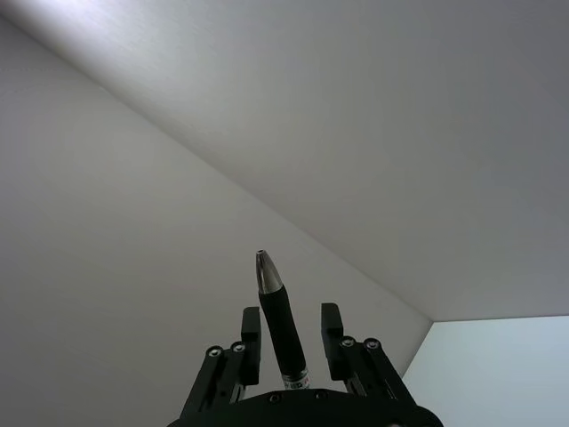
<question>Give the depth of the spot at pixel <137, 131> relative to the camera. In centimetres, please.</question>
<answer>The camera is 96.8 centimetres from the spot at pixel <137, 131>.</answer>
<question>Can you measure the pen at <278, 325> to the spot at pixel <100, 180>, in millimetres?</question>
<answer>roughly 898 millimetres</answer>
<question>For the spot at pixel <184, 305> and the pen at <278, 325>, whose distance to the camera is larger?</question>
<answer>That's the spot at pixel <184, 305>.</answer>
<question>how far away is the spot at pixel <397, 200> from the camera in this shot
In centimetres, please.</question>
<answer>About 50.3 centimetres from the camera.</answer>
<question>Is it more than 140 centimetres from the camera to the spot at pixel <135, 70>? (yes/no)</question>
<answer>No</answer>
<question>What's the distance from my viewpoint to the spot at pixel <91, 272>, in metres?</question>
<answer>0.819 metres.</answer>
